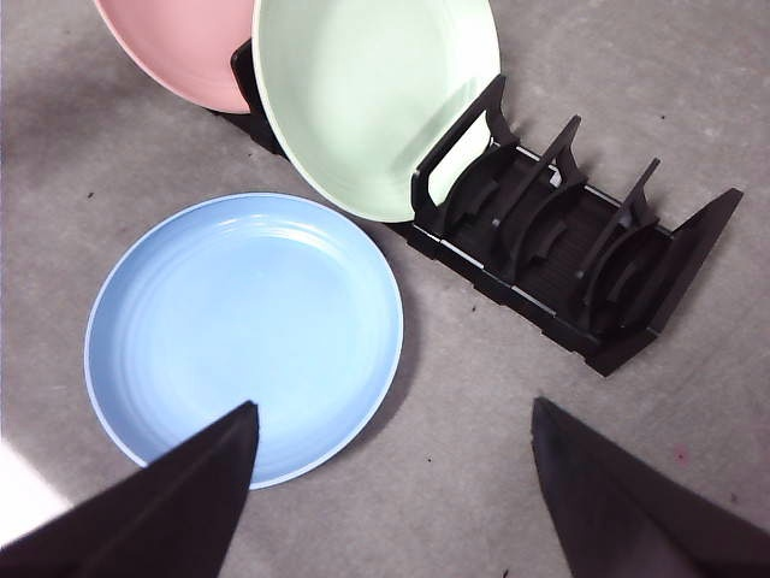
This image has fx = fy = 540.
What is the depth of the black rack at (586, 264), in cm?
31.7
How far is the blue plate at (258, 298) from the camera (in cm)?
33.8
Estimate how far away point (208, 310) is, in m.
0.369
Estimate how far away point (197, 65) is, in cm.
40.5
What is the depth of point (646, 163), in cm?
43.4
